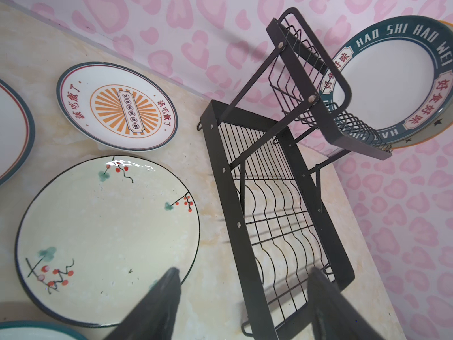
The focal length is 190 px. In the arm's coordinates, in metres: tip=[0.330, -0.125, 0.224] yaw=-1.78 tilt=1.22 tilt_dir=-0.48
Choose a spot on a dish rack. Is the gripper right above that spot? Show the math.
Dish rack: pixel (284, 238)
Where the gripper would land: (133, 311)
Offset right in the image ≈ 0.274 m
Offset up in the image ≈ 0.135 m
Image right, in the arm's axes = (cos(yaw), sin(yaw)) = (cos(-1.78), sin(-1.78)) = (-0.208, -0.978)
Image up, in the arm's axes = (-sin(yaw), cos(yaw)) = (0.978, -0.208)
Move = offset right × image right + offset up × image up = 0.274 × (-0.208, -0.978) + 0.135 × (0.978, -0.208) = (0.075, -0.296) m
Goal = tip + move = (0.330, -0.125) + (0.075, -0.296) = (0.405, -0.421) m
Distance to move = √(0.075² + (-0.296)²) = 0.305 m
Lined up (within 0.02 m)? 0.305 ≥ 0.02, so no
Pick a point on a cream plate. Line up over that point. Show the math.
Cream plate: pixel (110, 224)
Where the gripper would land: (133, 311)
Offset right in the image ≈ -0.057 m
Offset up in the image ≈ 0.087 m
Image right, in the arm's axes = (cos(yaw), sin(yaw)) = (cos(-1.78), sin(-1.78)) = (-0.208, -0.978)
Image up, in the arm's axes = (-sin(yaw), cos(yaw)) = (0.978, -0.208)
Move = offset right × image right + offset up × image up = -0.057 × (-0.208, -0.978) + 0.087 × (0.978, -0.208) = (0.097, 0.038) m
Goal = tip + move = (0.330, -0.125) + (0.097, 0.038) = (0.427, -0.087) m
Distance to move = √(0.097² + 0.038²) = 0.104 m
Lined up to begin with (within 0.02 m)? 0.104 ≥ 0.02, so no
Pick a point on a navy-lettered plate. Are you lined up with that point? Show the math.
Navy-lettered plate: pixel (399, 63)
Where the gripper would land: (133, 311)
Offset right in the image ≈ 0.246 m
Offset up in the image ≈ 0.316 m
Image right, in the arm's axes = (cos(yaw), sin(yaw)) = (cos(-1.78), sin(-1.78)) = (-0.208, -0.978)
Image up, in the arm's axes = (-sin(yaw), cos(yaw)) = (0.978, -0.208)
Move = offset right × image right + offset up × image up = 0.246 × (-0.208, -0.978) + 0.316 × (0.978, -0.208) = (0.258, -0.306) m
Goal = tip + move = (0.330, -0.125) + (0.258, -0.306) = (0.588, -0.431) m
Distance to move = √(0.258² + (-0.306)²) = 0.400 m
Lined up (within 0.02 m)? 0.400 ≥ 0.02, so no
